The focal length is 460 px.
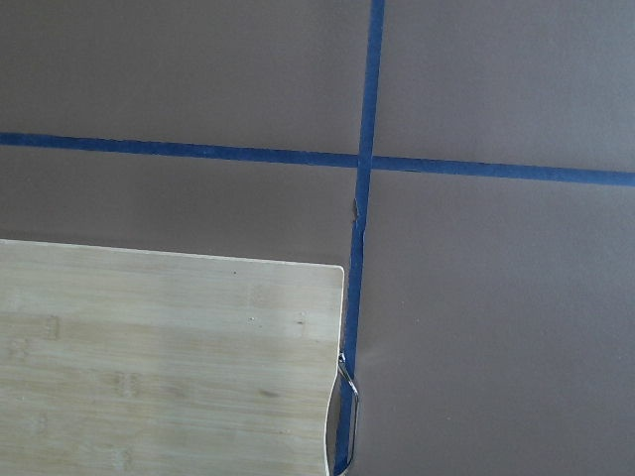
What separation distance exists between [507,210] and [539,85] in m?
0.097

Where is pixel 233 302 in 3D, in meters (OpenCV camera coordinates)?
(-0.064, 0.050, 0.344)

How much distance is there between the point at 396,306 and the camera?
1.155 feet

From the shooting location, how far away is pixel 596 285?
0.347 metres

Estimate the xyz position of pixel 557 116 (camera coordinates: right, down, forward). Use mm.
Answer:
(179, -90, 345)

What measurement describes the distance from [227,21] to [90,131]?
0.448 feet

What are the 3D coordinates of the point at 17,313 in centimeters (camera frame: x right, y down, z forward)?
(-23.1, 5.9, 35.0)

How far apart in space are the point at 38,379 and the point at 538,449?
1.269 feet

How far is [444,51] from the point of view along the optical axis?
1.137ft

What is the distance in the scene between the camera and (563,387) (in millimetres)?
349

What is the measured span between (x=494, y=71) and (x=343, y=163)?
0.132 metres

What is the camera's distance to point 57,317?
0.349m

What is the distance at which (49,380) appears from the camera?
0.350 meters

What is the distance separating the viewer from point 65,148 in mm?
359

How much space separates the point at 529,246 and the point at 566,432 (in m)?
0.146

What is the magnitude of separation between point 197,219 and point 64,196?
0.107 meters

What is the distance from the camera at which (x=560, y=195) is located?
346 mm

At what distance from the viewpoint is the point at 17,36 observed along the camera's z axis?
359mm
